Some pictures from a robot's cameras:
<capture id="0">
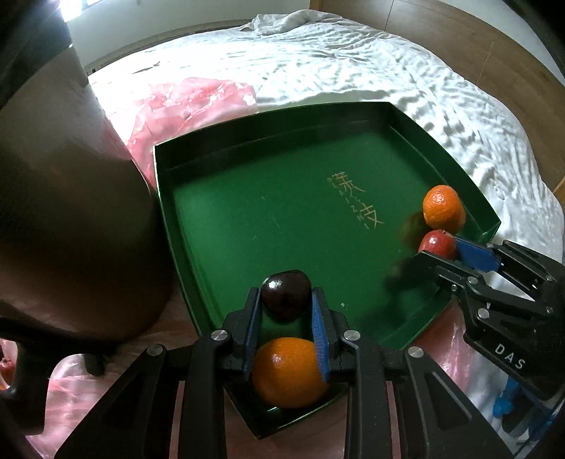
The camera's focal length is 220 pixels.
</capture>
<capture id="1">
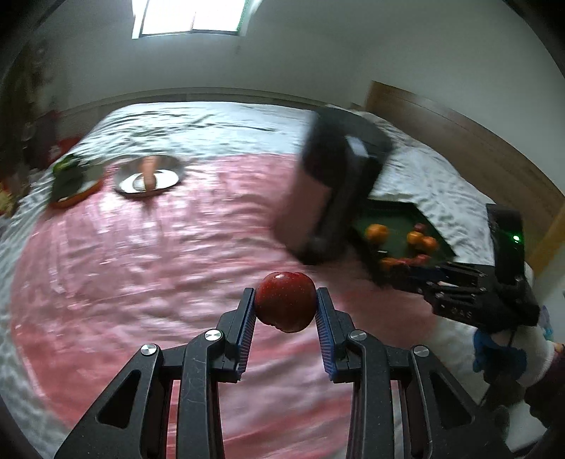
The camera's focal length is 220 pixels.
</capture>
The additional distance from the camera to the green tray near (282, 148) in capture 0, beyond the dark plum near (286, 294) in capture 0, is 3.5 inches.
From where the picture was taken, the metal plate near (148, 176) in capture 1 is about 14.5 inches away.
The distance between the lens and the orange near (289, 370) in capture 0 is 3.2 inches.
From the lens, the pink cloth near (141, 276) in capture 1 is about 9.7 inches away.
